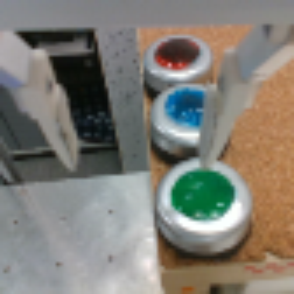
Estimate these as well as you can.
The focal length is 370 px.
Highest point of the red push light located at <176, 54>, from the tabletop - 4.2 cm
